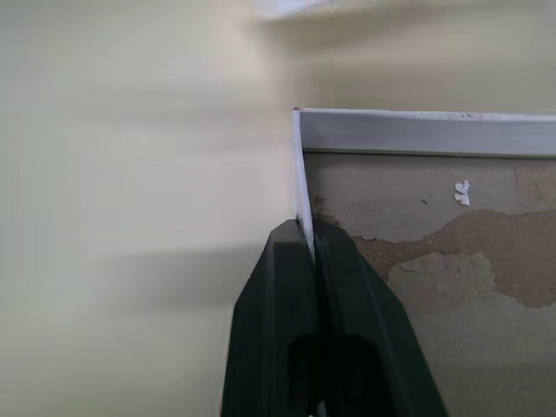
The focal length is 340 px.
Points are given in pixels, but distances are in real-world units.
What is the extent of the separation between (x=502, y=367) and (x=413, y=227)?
4.6 centimetres

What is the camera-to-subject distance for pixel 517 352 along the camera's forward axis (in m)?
0.098

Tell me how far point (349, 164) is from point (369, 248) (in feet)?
0.095

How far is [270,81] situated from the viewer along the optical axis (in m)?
0.143

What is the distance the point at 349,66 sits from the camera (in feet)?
0.497

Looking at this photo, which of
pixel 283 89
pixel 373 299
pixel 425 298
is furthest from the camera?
pixel 283 89

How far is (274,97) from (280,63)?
0.025 metres

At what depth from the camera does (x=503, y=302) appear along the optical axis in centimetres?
10.3

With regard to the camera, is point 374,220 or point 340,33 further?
point 340,33

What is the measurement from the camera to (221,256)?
0.104m

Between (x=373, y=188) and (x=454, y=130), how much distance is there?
0.105ft

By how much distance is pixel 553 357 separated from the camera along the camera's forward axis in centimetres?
9.7

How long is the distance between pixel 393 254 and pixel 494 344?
0.038m

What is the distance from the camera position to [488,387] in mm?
94

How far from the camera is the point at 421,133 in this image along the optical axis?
0.111 meters

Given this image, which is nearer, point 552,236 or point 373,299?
point 373,299

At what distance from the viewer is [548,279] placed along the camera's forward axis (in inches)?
4.22

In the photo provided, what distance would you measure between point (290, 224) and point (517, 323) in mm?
75

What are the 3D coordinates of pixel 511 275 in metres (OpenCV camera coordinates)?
(0.075, 0.021, 0.106)

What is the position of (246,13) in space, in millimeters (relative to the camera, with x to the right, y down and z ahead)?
(-13, -96, 168)

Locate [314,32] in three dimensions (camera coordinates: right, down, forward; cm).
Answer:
(2.0, -8.5, 16.4)

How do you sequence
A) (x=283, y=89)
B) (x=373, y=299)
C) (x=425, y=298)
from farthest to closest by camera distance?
(x=283, y=89) > (x=425, y=298) > (x=373, y=299)

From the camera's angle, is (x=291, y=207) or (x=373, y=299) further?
(x=291, y=207)
